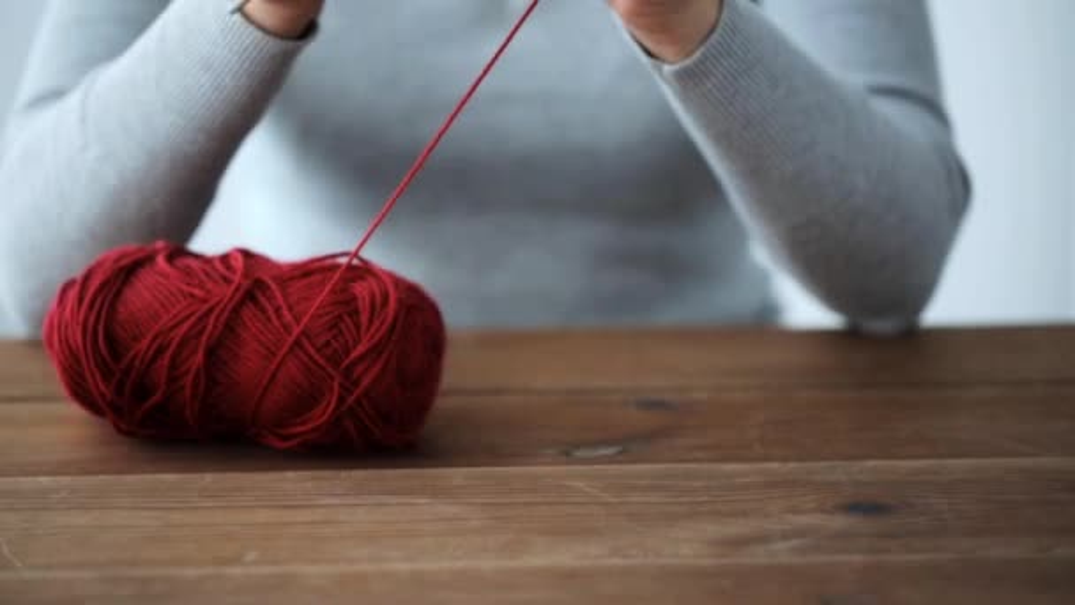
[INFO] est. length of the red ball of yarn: 13.5 cm
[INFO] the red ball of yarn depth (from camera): 56.6 cm
